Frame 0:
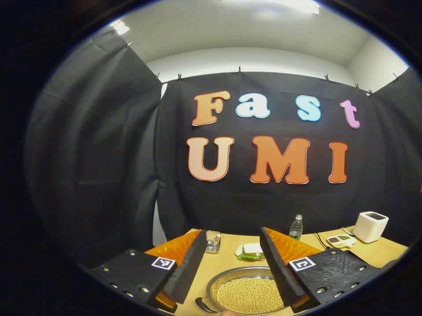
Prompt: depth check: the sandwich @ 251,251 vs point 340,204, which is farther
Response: Point 340,204

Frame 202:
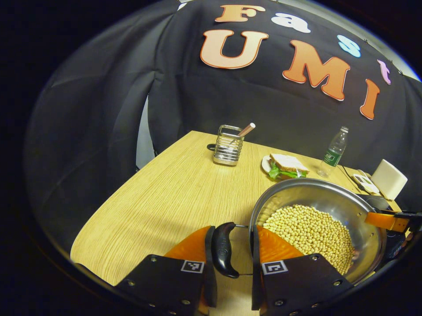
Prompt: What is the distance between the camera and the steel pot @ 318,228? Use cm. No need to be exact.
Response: 15 centimeters

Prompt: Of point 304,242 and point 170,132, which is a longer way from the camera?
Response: Point 170,132

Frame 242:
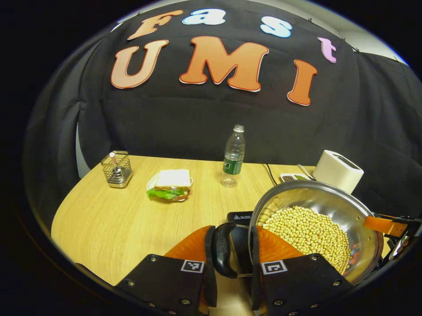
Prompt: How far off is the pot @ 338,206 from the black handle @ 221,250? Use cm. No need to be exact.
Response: 24 centimeters

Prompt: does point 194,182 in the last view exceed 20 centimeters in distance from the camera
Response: Yes

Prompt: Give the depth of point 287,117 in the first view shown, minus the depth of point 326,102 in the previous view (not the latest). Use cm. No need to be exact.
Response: 30 centimeters

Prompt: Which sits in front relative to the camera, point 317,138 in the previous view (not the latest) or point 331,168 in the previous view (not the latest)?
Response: Point 331,168 in the previous view (not the latest)

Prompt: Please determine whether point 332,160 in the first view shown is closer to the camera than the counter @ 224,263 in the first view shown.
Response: No

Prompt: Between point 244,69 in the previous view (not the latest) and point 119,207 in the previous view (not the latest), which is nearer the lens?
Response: Point 119,207 in the previous view (not the latest)

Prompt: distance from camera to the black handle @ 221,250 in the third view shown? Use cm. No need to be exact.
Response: 9 centimeters

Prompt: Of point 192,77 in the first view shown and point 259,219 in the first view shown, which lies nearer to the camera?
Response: Point 259,219 in the first view shown

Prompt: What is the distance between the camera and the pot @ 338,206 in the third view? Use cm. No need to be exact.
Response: 16 centimeters

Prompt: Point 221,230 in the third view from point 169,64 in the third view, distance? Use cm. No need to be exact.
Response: 70 centimeters

